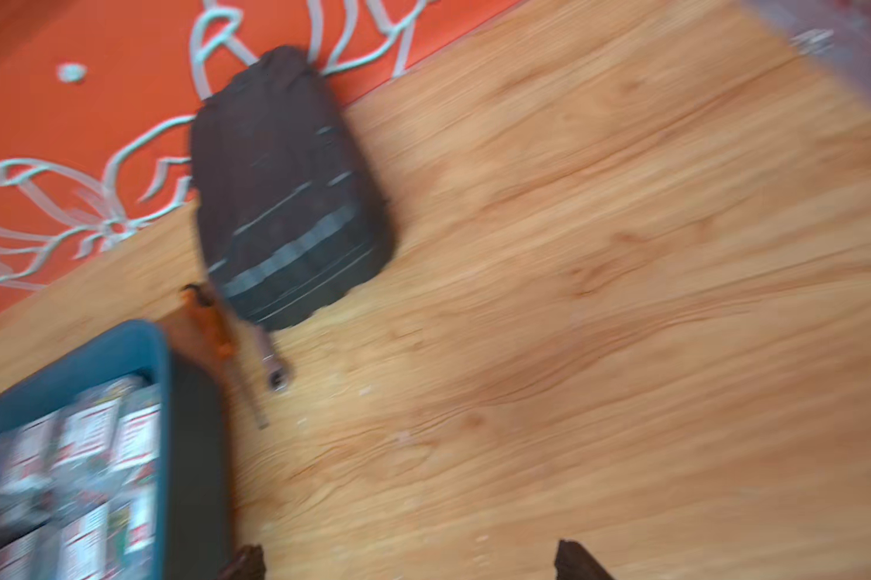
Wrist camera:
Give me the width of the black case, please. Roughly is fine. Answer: about 5 inches
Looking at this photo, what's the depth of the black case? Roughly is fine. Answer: about 11 inches
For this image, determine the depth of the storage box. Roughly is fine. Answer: about 12 inches
